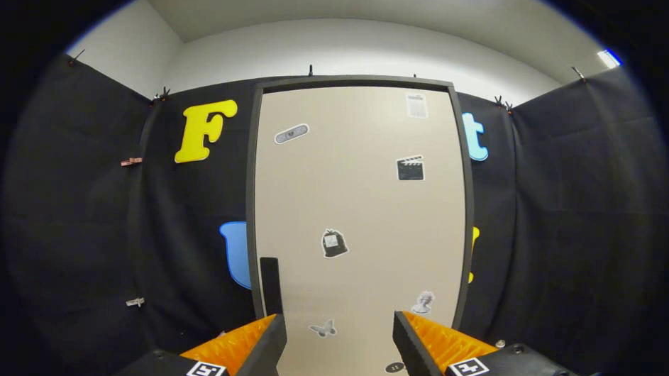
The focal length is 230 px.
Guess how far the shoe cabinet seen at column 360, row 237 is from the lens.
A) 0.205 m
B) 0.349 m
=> B
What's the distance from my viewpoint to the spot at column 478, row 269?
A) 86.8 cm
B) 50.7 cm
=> A
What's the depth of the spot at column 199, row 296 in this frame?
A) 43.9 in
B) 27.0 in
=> B
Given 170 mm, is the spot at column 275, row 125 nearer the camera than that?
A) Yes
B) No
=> B
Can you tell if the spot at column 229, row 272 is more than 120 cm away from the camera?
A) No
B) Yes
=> A
